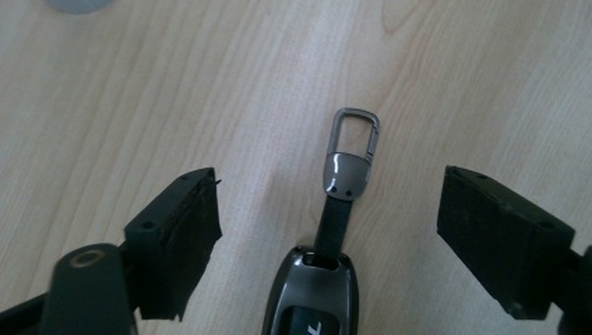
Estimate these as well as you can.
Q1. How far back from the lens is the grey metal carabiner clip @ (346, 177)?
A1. 13.7 centimetres.

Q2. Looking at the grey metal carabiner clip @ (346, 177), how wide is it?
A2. 2.1 centimetres.

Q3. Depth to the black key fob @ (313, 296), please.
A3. 13.0 centimetres.

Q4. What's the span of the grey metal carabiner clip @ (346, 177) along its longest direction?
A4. 4.4 centimetres.

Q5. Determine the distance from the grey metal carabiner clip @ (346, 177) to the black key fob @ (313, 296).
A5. 5.4 centimetres.

